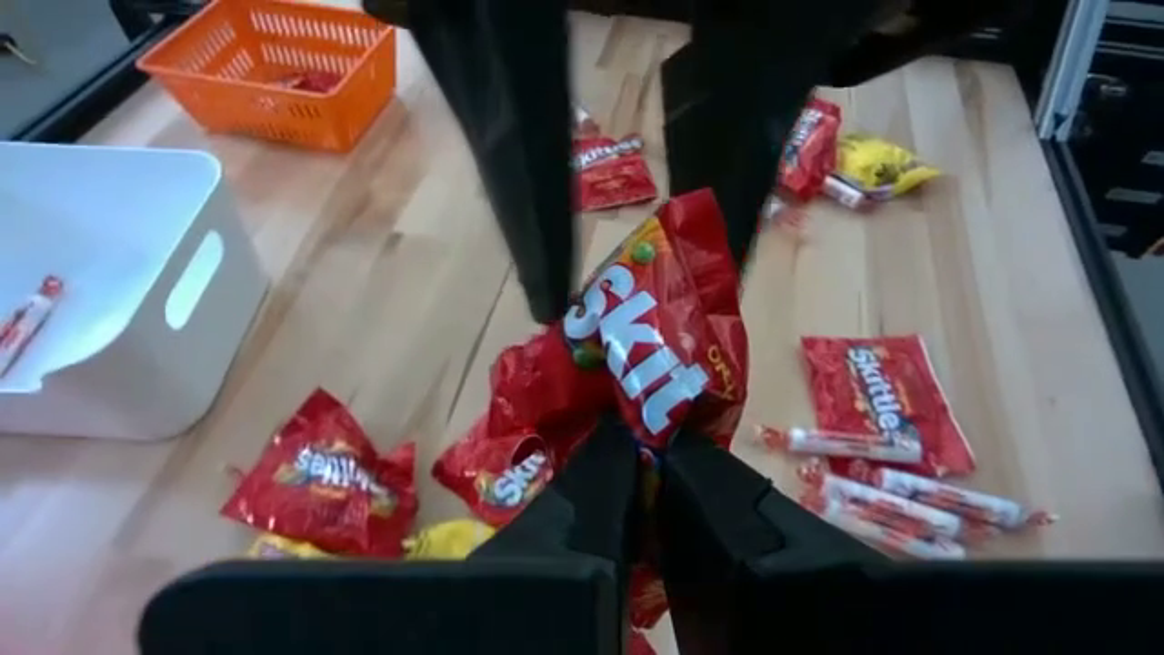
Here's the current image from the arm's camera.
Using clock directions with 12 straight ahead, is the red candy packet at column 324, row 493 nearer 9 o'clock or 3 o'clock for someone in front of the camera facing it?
3 o'clock
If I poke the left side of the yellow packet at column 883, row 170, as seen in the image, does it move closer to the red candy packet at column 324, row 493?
no
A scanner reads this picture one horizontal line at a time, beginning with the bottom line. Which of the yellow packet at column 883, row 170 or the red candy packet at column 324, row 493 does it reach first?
the red candy packet
